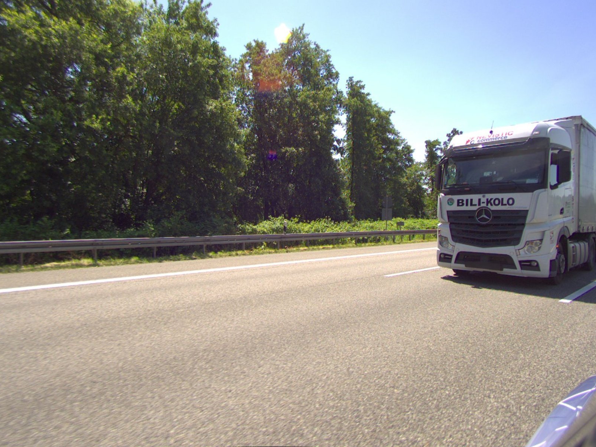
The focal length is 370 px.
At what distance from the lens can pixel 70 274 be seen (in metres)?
9.17

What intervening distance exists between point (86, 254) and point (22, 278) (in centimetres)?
441

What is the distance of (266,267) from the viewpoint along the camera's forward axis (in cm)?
1090

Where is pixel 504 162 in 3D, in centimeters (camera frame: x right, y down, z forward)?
(577, -165, 1075)

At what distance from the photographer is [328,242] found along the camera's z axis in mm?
22336

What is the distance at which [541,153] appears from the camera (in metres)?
9.96

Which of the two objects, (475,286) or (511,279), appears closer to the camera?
(475,286)

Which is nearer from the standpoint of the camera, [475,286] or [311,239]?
[475,286]

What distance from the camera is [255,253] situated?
603 inches

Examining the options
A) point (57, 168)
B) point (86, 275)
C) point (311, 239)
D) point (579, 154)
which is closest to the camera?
point (86, 275)

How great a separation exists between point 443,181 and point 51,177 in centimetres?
1732

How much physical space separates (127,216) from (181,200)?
6.58m

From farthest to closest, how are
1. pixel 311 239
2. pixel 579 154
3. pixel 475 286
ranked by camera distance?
pixel 311 239 → pixel 579 154 → pixel 475 286

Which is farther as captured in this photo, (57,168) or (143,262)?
(57,168)

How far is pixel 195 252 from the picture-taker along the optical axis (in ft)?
45.8

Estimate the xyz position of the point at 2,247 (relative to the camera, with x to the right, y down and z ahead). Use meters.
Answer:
(-8.18, 0.64, 9.74)

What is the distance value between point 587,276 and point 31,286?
13373mm

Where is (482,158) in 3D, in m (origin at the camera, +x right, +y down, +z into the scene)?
(5.25, -1.78, 10.92)

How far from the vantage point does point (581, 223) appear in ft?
33.4

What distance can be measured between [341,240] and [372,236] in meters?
4.90

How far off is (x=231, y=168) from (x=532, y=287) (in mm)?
15572

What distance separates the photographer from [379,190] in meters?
53.6

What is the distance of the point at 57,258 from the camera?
12.6 meters
